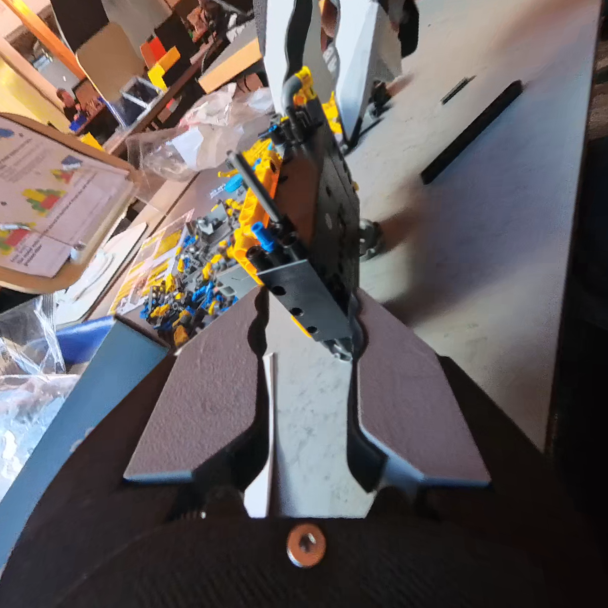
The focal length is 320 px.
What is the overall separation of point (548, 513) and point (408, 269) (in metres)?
0.17

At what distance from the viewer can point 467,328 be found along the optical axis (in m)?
0.17

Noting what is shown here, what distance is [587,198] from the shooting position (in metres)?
0.28

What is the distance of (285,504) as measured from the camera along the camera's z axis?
163 mm

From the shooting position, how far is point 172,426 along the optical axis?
72 mm

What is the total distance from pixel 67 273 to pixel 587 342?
0.59 metres

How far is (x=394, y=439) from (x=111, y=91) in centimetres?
226.8

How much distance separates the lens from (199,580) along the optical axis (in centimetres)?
4.4

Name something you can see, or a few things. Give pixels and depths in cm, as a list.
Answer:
- table [487,226]: 19.6 cm
- model [312,226]: 12.7 cm

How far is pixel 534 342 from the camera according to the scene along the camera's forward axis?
144mm

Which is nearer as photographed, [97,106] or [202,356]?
[202,356]

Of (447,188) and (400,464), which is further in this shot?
(447,188)

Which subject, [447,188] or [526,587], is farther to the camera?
[447,188]

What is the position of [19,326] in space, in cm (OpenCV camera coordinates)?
(-29.1, 2.5, 33.8)

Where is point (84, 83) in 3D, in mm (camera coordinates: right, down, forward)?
(-3080, -3086, 4800)

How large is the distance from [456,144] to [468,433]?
0.797 ft

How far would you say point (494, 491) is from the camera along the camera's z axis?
5.8 cm

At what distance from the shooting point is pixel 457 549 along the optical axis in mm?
47
